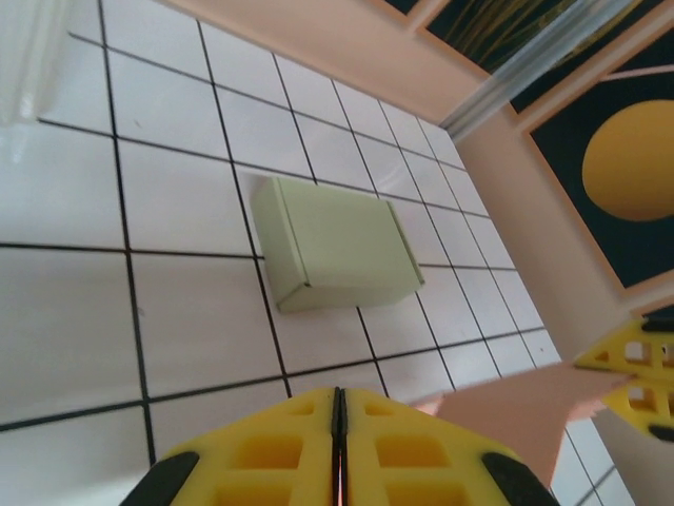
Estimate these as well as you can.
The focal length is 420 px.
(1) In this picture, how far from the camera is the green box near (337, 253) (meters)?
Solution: 0.351 m
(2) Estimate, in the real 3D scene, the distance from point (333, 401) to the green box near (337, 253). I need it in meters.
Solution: 0.271 m
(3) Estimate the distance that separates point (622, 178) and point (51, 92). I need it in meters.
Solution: 0.724 m
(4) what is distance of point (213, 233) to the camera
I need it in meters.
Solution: 0.331 m
